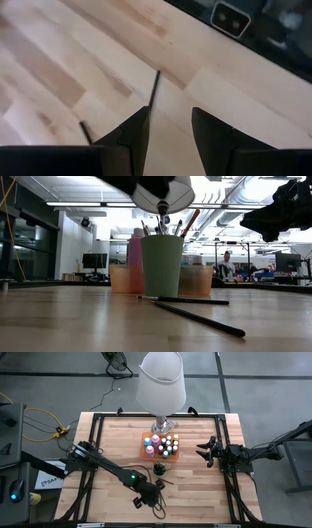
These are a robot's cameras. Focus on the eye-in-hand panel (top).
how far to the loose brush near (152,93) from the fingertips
4.8 inches.
